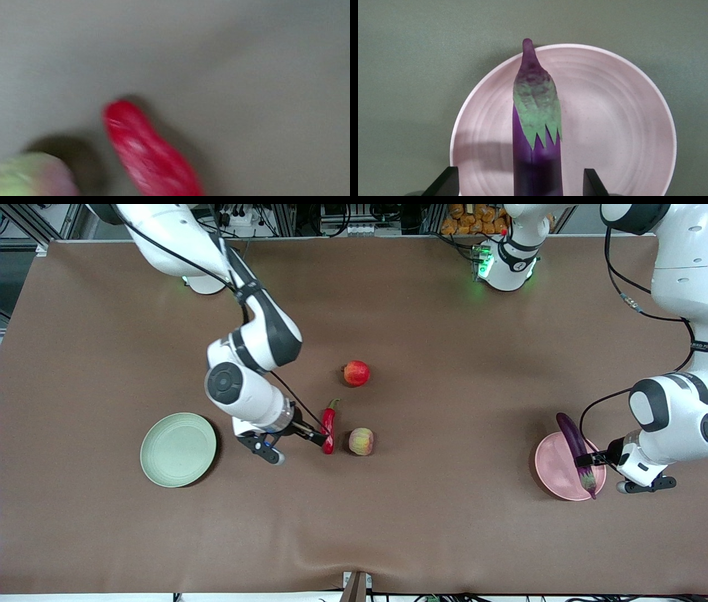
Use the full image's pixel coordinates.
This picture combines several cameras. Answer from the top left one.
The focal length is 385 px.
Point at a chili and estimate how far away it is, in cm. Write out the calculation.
Position in the image: (160, 177)
Edges: (141, 191), (187, 162)
Size in pixels = sqrt((187 - 141)**2 + (191 - 162)**2) = 54 px
Actual size ~ 4.2 cm
Distance = focal length * actual size / size in pixels = 385 * 4.2 / 54 = 29.9 cm
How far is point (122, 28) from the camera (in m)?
0.294
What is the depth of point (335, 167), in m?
0.283
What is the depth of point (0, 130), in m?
0.340
